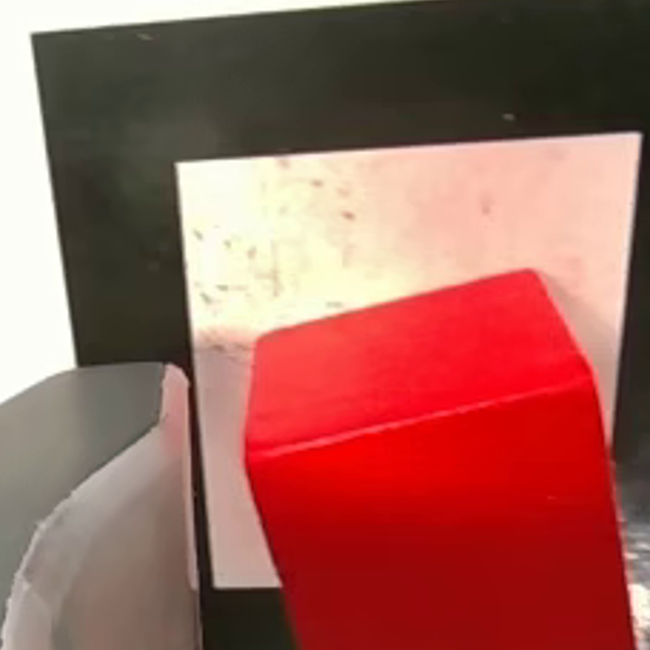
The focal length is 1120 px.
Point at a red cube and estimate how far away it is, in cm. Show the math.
Location: (426, 449)
Edges: (267, 535), (609, 459)
Span in the image = √((609 − 267)² + (535 − 459)²) = 350 px
True span ≈ 4.0 cm
Distance = focal length × true span / span in the image = 1120 × 4.0 / 350 = 12.8 cm
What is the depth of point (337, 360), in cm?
14.5
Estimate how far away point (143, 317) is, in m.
0.17
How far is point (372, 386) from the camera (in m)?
0.14
